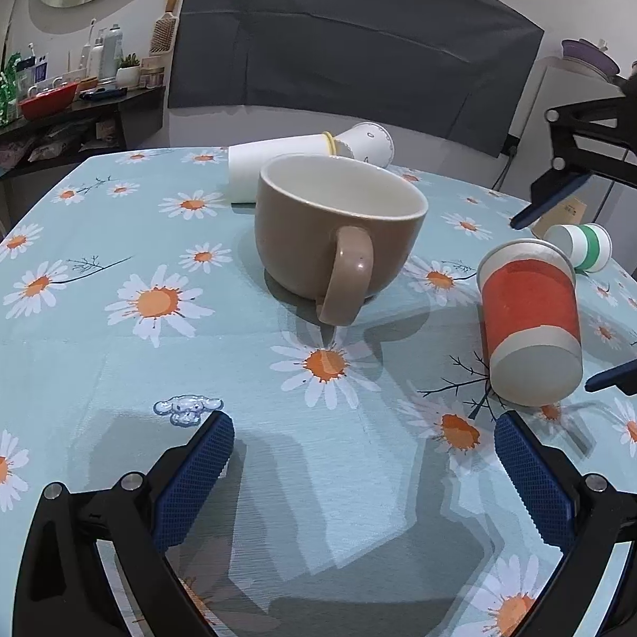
> Considering the gripper fingers open to 17 cm, is the beige ceramic mug too wide to fit between them?
no
> Going from the beige ceramic mug seen at column 338, row 225 to the cup seen at column 525, row 278, what are the camera-frame left/right, up/down and forward/back distances? I need it in cm.
right 11 cm, down 2 cm and forward 3 cm
